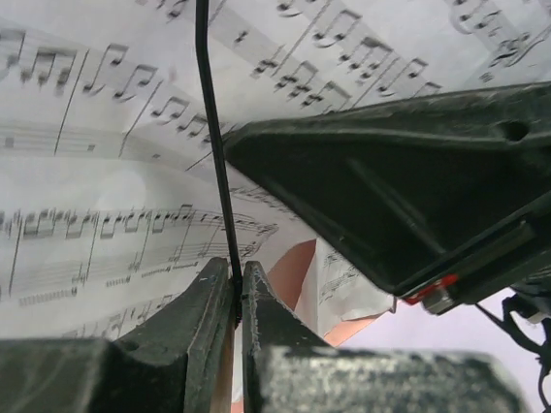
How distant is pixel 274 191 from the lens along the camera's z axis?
0.420 ft

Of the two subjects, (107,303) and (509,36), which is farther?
(107,303)

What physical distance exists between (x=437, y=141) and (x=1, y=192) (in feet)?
0.40

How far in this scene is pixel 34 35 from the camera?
0.317ft

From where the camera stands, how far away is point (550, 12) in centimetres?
11.7

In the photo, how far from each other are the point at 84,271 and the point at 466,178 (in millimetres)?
131

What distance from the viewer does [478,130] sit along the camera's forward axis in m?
0.12

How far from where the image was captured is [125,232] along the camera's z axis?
0.15 m

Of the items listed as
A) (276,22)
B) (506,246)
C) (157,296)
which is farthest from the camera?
(157,296)

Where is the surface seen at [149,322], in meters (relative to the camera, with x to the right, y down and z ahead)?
(-0.027, 0.025, 0.087)

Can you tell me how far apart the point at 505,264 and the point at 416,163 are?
50 mm

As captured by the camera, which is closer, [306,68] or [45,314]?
[306,68]

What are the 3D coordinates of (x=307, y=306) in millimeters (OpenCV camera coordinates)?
(20, 64, 265)

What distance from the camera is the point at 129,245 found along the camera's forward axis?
0.15 metres

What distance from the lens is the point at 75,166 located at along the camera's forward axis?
0.405 ft

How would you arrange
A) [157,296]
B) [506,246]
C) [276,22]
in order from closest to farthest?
1. [276,22]
2. [506,246]
3. [157,296]

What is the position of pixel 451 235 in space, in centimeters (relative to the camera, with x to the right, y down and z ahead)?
(5.7, 0.9, 13.9)

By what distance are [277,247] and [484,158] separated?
111 mm

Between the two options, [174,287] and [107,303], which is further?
[174,287]

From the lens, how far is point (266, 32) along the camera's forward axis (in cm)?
10.7

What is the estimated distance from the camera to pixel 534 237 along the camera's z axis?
140mm

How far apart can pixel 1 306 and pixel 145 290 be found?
52mm
